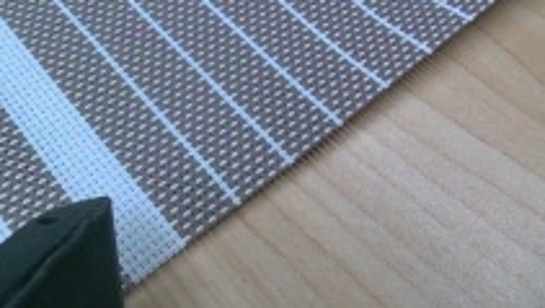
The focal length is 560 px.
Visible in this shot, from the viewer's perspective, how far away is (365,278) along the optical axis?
4.61 inches

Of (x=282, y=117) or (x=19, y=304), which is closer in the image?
(x=19, y=304)

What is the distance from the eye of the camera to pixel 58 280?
0.238 feet

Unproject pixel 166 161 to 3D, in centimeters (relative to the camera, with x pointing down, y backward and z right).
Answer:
(0.2, -13.4, -2.5)

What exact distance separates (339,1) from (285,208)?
0.208ft

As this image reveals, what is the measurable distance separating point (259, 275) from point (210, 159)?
0.031m

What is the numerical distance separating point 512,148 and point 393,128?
0.094 feet

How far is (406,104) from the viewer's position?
0.139 m

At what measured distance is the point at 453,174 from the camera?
5.02 inches

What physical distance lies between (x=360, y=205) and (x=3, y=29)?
0.109m

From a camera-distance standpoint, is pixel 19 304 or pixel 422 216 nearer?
pixel 19 304

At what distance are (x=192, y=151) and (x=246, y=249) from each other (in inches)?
1.11

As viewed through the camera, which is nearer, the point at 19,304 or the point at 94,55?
the point at 19,304

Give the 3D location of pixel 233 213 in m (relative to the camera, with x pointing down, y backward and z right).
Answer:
(0.013, -0.128, -0.008)

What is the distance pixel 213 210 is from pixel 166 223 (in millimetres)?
11

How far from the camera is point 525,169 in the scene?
0.127 meters

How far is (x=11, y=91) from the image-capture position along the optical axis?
14.9 cm

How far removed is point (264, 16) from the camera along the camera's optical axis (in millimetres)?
155

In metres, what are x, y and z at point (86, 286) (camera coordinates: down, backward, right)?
(0.019, -0.080, -0.026)

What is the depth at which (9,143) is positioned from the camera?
0.462 feet

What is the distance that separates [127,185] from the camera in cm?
13.2
